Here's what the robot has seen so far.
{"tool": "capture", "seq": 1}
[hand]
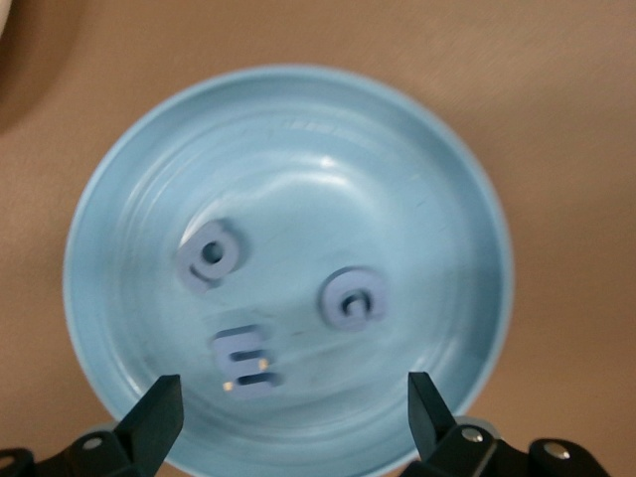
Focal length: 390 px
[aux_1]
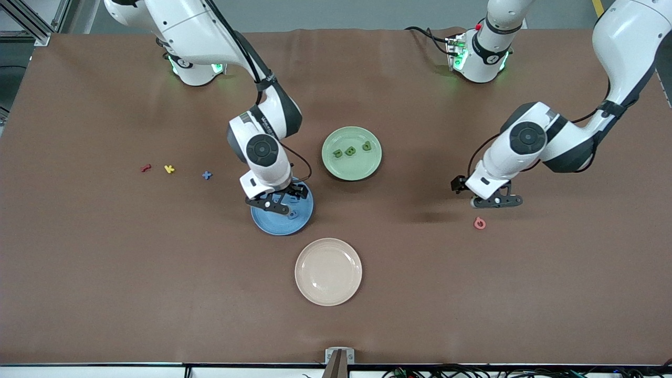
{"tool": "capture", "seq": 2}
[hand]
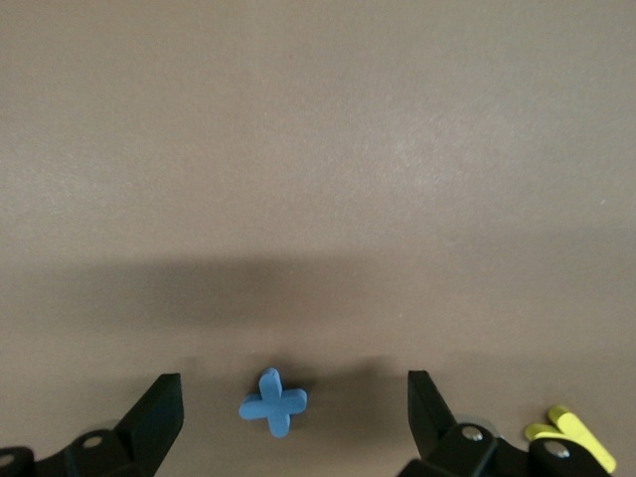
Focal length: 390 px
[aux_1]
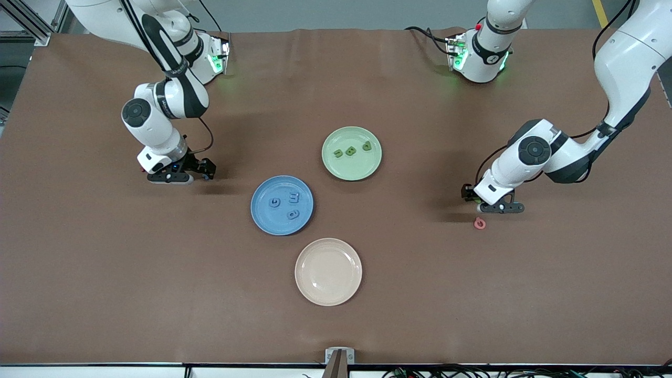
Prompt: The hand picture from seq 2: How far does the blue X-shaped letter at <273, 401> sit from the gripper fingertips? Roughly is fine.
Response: 16 mm

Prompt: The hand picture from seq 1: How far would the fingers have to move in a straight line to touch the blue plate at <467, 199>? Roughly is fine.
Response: 111 mm

